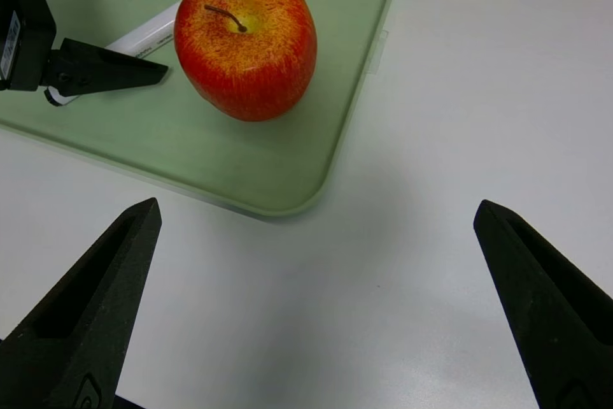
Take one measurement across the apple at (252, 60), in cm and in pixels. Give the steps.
Real size ~ 7.3 cm
Edge pixels: (179, 60), (316, 60)
Size in pixels = 316 - 179 = 137 px
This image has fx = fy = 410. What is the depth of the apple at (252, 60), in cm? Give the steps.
Depth = focal length * real size / size in pixels = 410 * 7.3 / 137 = 21.8 cm
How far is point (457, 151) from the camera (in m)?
0.25
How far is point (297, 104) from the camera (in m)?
0.27
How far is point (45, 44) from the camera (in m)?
0.22
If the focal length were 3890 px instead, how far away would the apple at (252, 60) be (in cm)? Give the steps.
Depth = focal length * real size / size in pixels = 3890 * 7.3 / 137 = 207.3 cm
